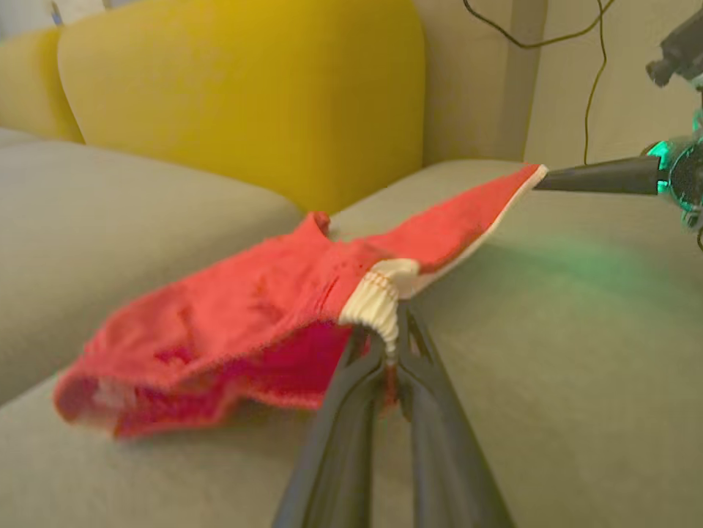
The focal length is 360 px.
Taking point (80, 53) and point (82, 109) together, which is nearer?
point (80, 53)

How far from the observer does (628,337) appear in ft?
0.759

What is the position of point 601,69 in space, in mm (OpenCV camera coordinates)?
(534, -419, 717)

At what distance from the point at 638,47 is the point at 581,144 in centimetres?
21.1

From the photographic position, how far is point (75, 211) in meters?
0.598

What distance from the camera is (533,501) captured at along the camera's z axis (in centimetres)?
14.7

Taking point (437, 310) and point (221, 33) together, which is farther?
point (221, 33)

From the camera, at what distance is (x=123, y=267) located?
0.455m

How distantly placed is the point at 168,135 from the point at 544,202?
0.831 meters

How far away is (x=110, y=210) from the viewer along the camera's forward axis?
59.4 cm

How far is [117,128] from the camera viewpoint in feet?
3.430

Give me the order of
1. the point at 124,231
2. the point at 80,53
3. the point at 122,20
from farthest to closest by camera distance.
1. the point at 80,53
2. the point at 122,20
3. the point at 124,231

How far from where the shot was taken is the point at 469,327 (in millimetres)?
249

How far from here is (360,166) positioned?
2.116 feet

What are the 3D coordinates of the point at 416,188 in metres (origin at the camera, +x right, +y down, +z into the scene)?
(0.106, -0.121, 0.577)

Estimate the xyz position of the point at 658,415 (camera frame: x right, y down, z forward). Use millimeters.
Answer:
(174, 86, 178)

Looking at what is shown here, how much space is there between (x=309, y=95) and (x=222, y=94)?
221mm

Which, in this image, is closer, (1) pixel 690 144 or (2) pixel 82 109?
(1) pixel 690 144

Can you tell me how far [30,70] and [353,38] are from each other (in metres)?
1.397

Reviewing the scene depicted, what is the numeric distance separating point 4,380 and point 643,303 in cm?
57.3

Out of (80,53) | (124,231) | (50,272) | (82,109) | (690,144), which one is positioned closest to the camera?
(690,144)

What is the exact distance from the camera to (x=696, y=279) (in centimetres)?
29.0

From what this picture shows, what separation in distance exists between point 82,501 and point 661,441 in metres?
0.294
